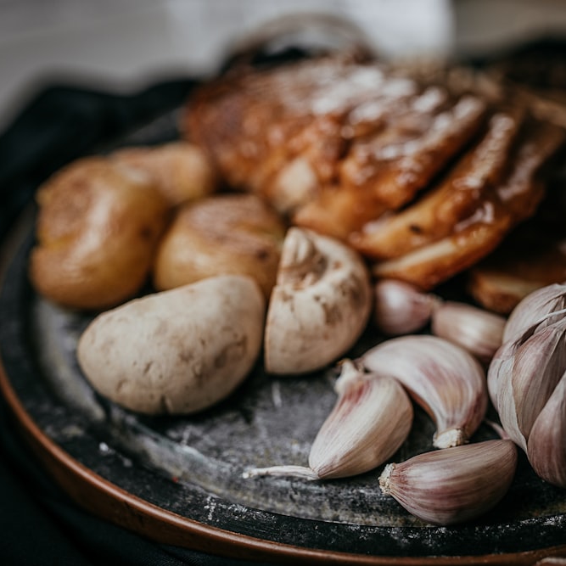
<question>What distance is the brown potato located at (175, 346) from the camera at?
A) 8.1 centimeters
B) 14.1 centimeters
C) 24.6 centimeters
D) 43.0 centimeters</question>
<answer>C) 24.6 centimeters</answer>
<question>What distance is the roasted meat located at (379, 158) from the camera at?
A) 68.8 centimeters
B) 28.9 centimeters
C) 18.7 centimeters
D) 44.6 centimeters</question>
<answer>B) 28.9 centimeters</answer>
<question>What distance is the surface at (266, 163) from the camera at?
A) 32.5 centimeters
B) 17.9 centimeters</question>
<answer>A) 32.5 centimeters</answer>
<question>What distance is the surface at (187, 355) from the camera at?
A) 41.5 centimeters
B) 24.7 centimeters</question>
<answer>B) 24.7 centimeters</answer>
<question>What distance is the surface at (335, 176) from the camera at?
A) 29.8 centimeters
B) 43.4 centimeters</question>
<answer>A) 29.8 centimeters</answer>
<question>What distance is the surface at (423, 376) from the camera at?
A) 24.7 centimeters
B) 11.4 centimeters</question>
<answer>A) 24.7 centimeters</answer>
